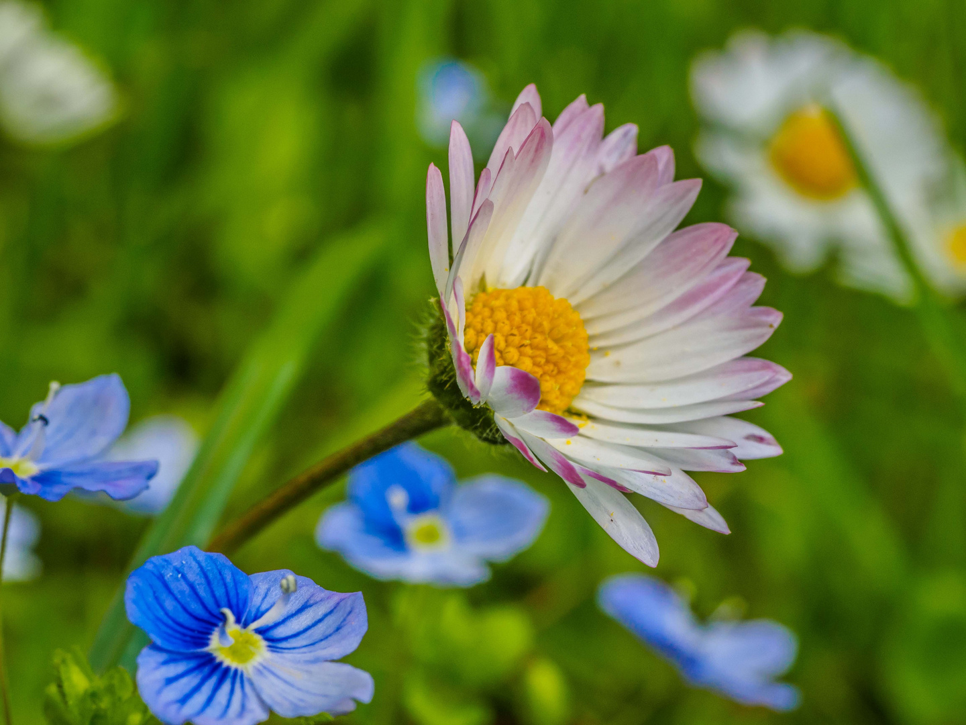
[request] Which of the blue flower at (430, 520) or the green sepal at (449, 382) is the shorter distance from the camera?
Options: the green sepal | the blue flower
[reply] the green sepal
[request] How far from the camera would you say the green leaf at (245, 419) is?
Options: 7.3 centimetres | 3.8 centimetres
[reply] 7.3 centimetres
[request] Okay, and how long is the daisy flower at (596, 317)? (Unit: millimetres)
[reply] 20 millimetres
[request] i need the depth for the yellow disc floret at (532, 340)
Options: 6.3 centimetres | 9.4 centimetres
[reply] 6.3 centimetres
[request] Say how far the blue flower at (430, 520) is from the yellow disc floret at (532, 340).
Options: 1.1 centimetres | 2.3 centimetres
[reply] 2.3 centimetres
